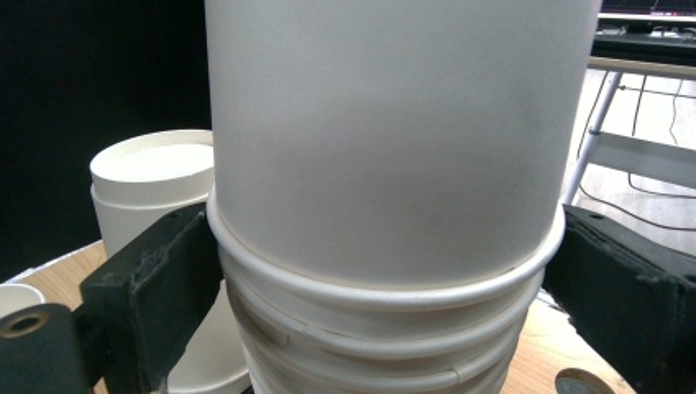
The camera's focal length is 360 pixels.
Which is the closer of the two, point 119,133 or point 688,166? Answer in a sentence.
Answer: Of point 119,133 and point 688,166, the one in front from the camera's view is point 119,133.
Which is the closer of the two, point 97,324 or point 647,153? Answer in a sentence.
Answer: Of point 97,324 and point 647,153, the one in front from the camera's view is point 97,324.
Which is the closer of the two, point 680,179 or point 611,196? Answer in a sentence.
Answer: Of point 680,179 and point 611,196, the one in front from the camera's view is point 680,179.
